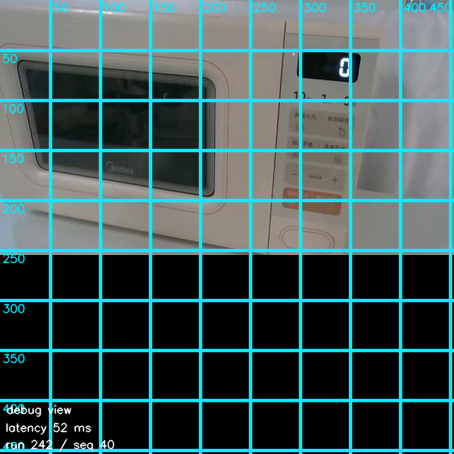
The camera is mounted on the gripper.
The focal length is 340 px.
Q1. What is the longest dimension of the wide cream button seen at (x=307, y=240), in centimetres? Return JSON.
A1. {"estimate_cm": 5.8}

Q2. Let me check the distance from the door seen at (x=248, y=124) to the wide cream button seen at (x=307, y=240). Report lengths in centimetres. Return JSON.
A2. {"estimate_cm": 13.6}

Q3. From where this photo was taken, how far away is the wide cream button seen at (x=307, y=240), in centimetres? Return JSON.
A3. {"estimate_cm": 35.6}

